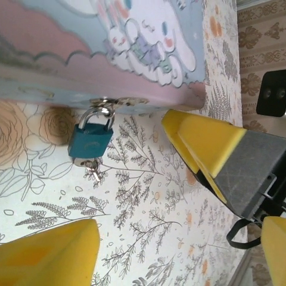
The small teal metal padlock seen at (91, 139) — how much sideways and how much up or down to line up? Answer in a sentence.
That's 5.7 centimeters to the left and 0.9 centimeters up.

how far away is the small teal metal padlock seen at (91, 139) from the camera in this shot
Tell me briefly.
Around 14.9 centimeters.

